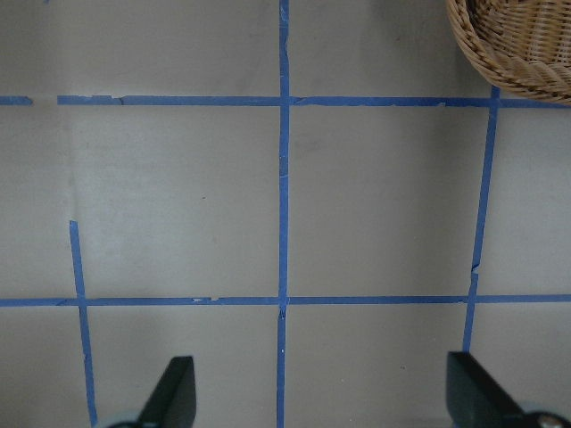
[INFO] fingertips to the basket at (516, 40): 44 cm
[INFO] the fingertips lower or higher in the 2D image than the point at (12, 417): higher
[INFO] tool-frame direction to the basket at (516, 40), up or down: up
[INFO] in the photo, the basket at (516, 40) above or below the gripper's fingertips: above
